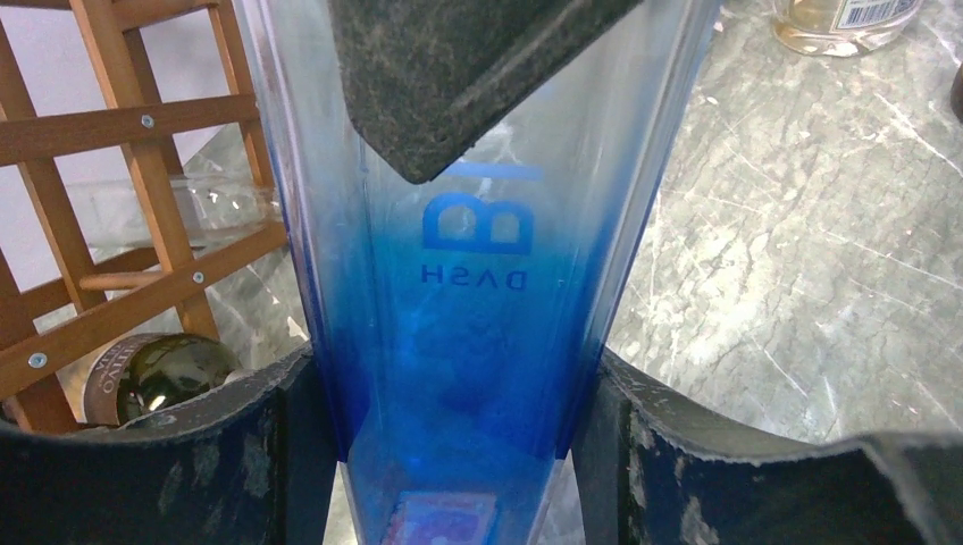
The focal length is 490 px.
Operator: Need to know: does aligning with the bottle at [823, 27] require a leftward move of the jaws?
A: Yes
B: No
Robot: B
Operator: Tell me if the wine rack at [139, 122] is further right than the fingers.
A: Yes
B: No
Robot: B
Operator: What advance is still needed to bring the fingertips level with the bottle at [823, 27]?
A: 19.8 in
B: 2.6 in
C: 5.2 in
D: 10.1 in
Robot: D
